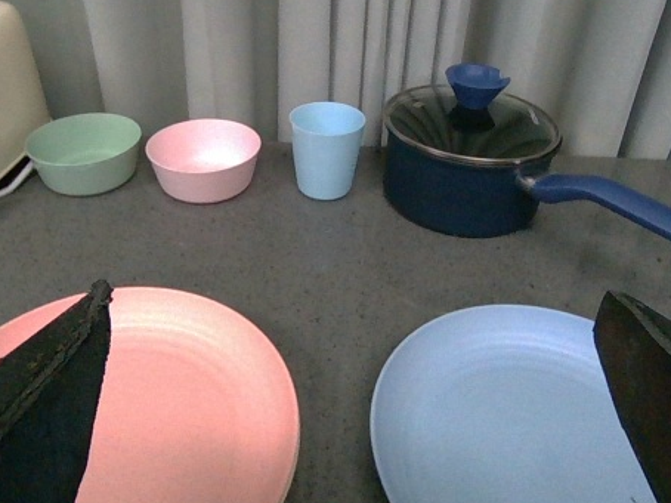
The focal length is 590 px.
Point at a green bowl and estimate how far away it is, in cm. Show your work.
Pixel: (96, 163)
Opposite edges: (27, 153), (138, 153)
Size in the image = 138 - 27 = 111 px
Physical size ≈ 10.8 cm
Depth = focal length × physical size / size in the image = 590 × 10.8 / 111 = 57.4 cm
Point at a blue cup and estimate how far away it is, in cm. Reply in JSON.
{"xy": [322, 154], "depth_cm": 56.5}
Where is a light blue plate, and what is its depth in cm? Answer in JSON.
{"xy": [497, 429], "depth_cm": 37.0}
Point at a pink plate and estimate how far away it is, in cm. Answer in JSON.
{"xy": [195, 440], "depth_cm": 35.4}
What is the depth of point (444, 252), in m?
0.532
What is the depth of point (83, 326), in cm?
8.9
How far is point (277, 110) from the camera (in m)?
0.709
